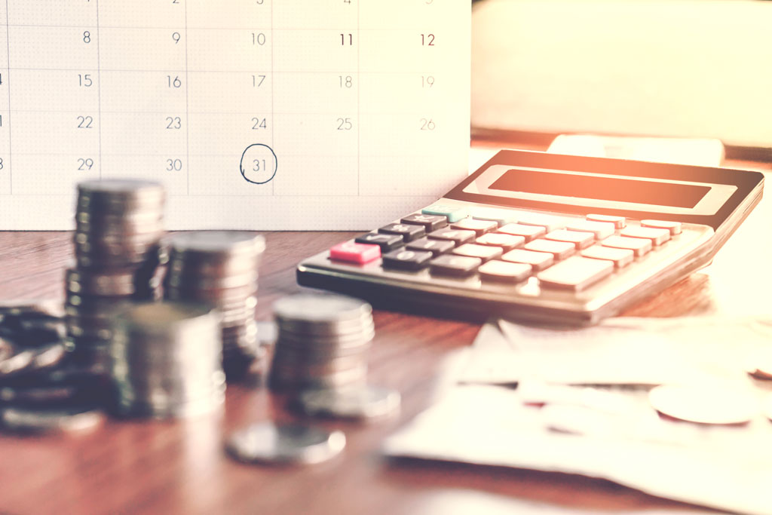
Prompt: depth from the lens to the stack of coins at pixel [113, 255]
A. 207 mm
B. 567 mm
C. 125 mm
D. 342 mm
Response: D

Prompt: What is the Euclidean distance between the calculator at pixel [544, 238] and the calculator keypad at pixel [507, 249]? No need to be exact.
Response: 17 mm.

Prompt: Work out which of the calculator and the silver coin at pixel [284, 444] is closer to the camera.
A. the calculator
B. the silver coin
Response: B

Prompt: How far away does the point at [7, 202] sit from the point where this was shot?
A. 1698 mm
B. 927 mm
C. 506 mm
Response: C

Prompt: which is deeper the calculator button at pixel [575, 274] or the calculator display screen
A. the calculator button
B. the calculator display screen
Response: B

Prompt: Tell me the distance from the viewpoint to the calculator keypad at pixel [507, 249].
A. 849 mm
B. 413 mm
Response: B

